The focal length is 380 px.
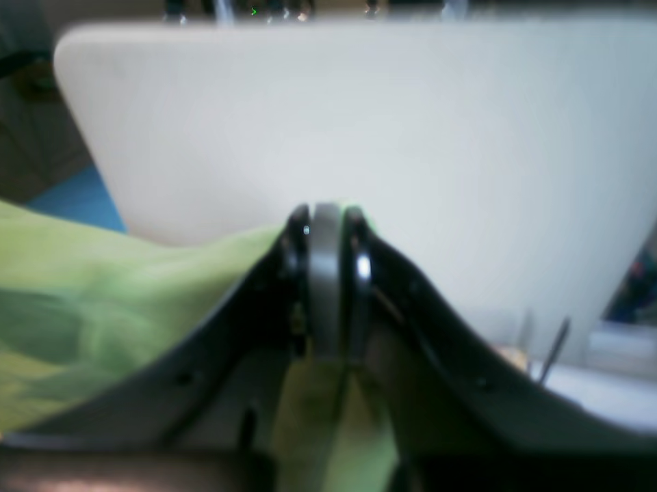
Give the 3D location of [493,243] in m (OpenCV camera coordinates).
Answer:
(0.210, -0.003, 0.473)

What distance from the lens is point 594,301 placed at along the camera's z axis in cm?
49.3

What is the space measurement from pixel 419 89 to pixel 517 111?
9.6 centimetres

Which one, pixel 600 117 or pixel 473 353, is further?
pixel 600 117

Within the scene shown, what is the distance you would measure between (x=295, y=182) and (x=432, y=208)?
0.17 m

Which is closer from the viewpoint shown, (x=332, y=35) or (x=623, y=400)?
(x=332, y=35)

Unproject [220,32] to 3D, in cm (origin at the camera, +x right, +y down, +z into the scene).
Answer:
(-10.7, -21.2, 37.2)

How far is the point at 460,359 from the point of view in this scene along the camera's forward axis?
0.204 ft

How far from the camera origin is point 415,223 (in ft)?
1.56

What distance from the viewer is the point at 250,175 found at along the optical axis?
1.567 feet

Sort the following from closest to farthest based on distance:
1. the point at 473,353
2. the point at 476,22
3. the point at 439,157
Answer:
the point at 473,353, the point at 476,22, the point at 439,157

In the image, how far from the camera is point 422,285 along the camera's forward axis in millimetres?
79

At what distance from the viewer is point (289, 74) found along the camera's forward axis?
1.243 ft

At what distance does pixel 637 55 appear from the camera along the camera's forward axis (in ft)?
0.99

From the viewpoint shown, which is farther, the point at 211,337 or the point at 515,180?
the point at 515,180

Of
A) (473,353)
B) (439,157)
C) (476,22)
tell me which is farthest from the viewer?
(439,157)

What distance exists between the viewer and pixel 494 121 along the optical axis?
36.6 cm

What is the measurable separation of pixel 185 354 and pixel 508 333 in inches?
23.44

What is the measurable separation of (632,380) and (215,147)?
24.88 inches

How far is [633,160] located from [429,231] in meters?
0.22

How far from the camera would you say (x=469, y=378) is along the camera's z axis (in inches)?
2.31

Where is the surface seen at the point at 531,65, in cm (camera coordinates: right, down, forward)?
(17.8, -15.9, 32.5)

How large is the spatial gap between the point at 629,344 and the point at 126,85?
795mm
